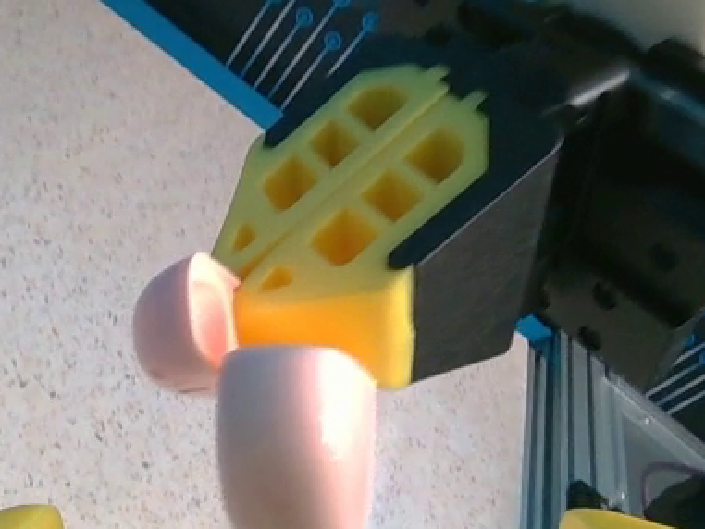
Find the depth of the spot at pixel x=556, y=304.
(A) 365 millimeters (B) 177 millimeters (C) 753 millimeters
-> (B)
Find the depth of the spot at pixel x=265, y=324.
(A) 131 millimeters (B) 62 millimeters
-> (A)
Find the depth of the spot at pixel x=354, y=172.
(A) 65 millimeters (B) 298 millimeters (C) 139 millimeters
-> (C)
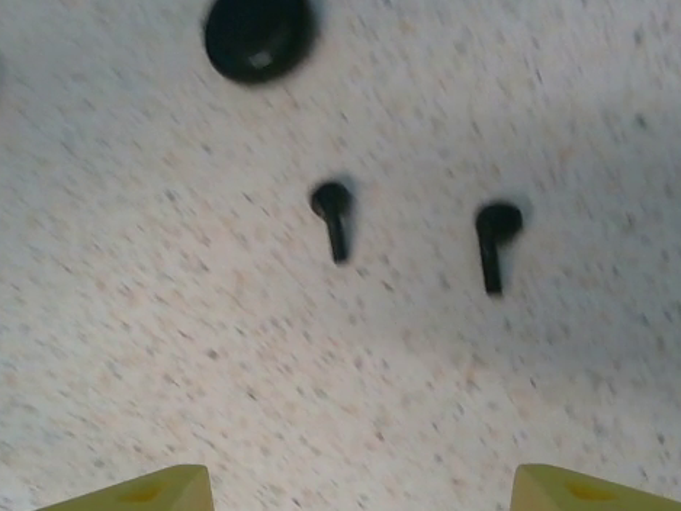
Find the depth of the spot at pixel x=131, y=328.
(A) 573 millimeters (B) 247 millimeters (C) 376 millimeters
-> (B)
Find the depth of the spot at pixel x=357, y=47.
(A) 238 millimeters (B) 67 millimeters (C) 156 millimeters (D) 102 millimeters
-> (A)
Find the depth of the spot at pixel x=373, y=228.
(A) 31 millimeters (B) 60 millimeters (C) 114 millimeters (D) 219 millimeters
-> (D)
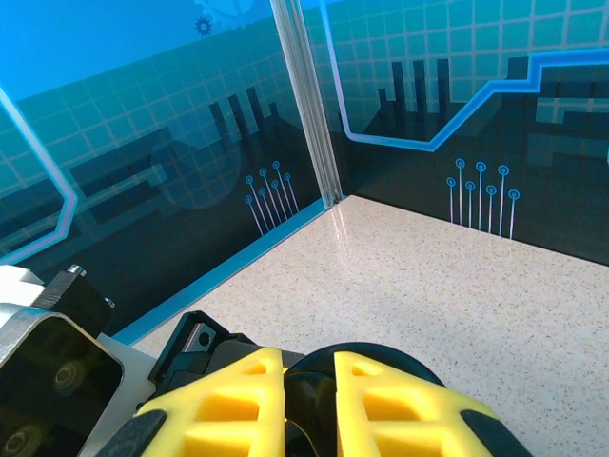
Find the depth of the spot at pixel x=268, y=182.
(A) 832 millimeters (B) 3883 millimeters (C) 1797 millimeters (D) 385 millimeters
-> (A)
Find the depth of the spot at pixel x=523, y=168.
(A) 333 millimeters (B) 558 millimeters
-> (B)
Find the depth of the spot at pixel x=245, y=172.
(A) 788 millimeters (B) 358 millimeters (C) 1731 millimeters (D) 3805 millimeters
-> (A)
